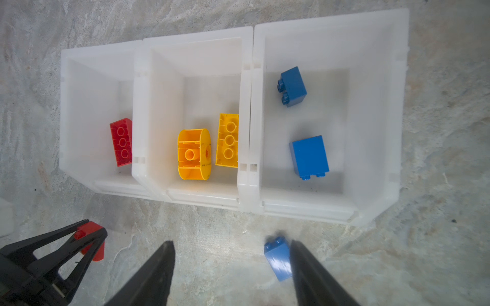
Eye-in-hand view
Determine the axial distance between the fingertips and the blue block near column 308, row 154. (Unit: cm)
10.6cm

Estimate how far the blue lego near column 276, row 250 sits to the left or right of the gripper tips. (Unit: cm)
Right: 5.7cm

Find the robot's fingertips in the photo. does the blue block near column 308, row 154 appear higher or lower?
Higher

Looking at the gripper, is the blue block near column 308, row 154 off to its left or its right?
Right

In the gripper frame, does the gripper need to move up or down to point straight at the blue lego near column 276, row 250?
Down

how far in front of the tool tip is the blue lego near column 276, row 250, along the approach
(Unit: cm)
8.1cm

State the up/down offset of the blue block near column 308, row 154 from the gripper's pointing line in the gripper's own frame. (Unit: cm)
Up: 0.1cm

